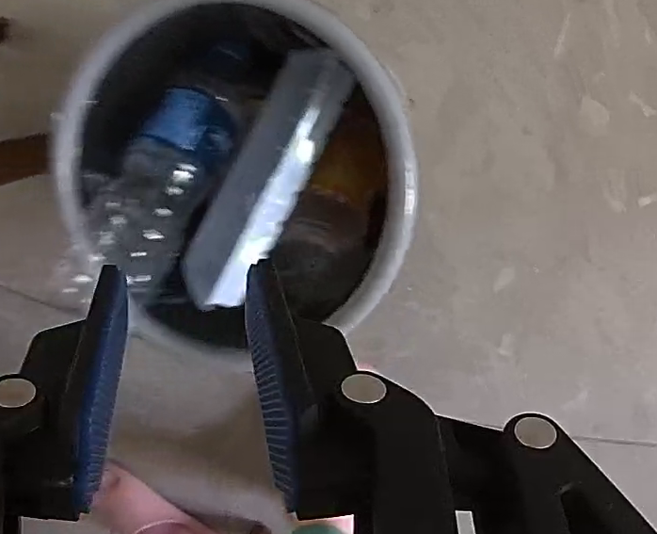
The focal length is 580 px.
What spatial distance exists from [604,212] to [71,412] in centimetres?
52.5

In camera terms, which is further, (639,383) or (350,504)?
(639,383)

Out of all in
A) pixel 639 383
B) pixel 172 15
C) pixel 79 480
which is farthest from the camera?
pixel 639 383

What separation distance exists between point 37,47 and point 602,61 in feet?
2.063

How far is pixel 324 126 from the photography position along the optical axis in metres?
0.328

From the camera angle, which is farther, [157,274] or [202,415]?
[202,415]

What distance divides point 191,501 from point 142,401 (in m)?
0.155

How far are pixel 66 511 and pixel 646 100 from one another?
0.548 metres

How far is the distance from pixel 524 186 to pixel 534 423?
468 mm

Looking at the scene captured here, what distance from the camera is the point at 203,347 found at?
0.358 m

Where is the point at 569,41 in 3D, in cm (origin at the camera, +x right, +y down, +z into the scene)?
(23.1, -18.7, 47.1)

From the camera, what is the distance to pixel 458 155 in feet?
1.714

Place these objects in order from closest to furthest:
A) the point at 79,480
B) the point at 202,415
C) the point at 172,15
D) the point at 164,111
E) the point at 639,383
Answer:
the point at 79,480, the point at 172,15, the point at 164,111, the point at 639,383, the point at 202,415

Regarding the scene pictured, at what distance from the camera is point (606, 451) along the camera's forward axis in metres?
0.560

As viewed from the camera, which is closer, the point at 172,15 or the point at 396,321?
the point at 172,15

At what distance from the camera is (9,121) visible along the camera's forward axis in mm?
633

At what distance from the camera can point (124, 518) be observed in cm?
67.9

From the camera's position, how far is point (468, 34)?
0.490 metres

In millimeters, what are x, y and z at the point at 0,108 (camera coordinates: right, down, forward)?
(-415, -193, 632)

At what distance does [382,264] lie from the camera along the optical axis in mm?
316

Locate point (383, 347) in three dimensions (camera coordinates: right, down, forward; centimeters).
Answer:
(5.8, 8.2, 58.8)

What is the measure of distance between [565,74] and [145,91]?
368 millimetres

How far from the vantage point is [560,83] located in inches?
19.02
